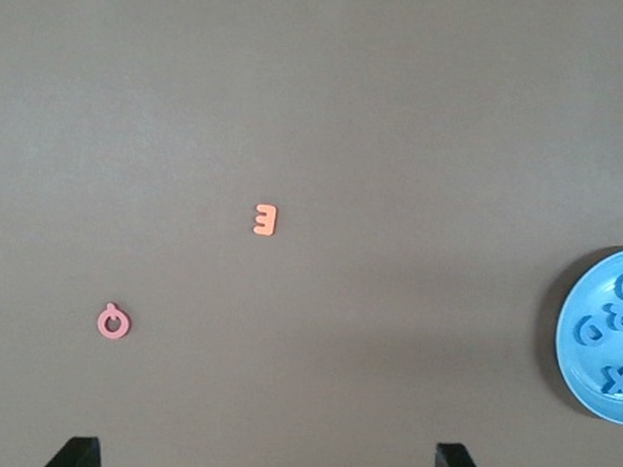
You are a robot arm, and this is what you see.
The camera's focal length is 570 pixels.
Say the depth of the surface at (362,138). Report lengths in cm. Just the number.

61.5

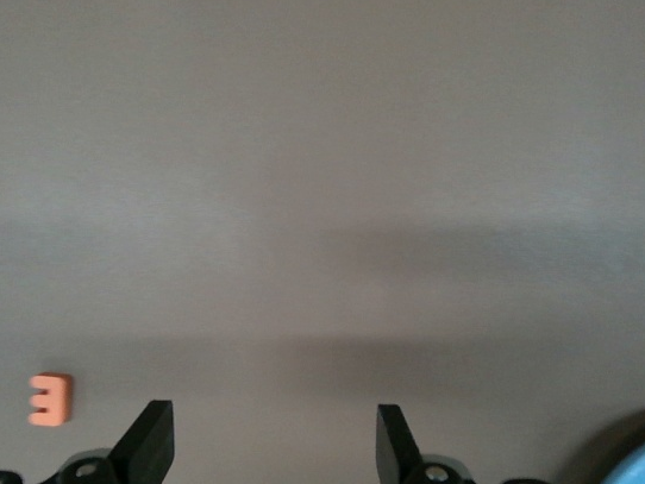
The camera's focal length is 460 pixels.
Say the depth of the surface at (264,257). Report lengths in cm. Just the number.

28.5

